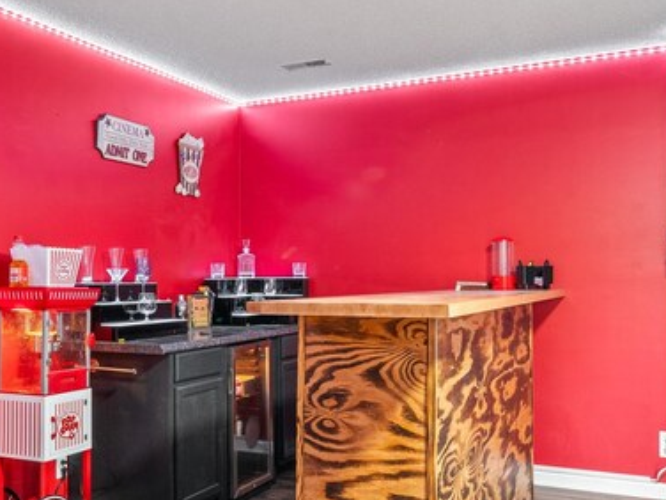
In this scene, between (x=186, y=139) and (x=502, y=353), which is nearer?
(x=502, y=353)

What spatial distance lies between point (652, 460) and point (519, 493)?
3.46 feet

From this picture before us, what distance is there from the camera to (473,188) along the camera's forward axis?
16.7 feet

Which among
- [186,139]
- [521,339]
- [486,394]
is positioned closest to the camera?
[486,394]

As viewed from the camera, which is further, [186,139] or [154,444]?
[186,139]

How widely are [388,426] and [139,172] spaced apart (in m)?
2.66

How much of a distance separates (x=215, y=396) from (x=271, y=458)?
0.80 meters

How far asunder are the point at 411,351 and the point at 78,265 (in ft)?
6.12

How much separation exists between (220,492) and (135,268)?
4.63 ft

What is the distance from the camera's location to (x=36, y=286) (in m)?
3.24

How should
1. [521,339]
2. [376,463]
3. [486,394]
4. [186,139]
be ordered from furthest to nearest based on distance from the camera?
1. [186,139]
2. [521,339]
3. [486,394]
4. [376,463]

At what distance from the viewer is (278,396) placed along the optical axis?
4.68m

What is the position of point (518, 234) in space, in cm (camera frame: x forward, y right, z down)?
(496, 117, -9)

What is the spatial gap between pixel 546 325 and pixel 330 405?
2555mm

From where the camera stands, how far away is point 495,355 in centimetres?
350

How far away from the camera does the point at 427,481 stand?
255cm

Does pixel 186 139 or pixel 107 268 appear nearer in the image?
pixel 107 268

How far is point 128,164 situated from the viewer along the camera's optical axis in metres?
4.48

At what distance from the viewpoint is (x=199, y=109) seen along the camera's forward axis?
5.27 meters

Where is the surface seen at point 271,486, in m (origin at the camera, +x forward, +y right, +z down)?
(4.55, -0.37, 1.45)

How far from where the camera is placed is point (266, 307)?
2.51 metres

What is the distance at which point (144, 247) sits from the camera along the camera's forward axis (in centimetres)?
463

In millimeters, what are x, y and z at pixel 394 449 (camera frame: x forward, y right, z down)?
(2597, 209, 688)
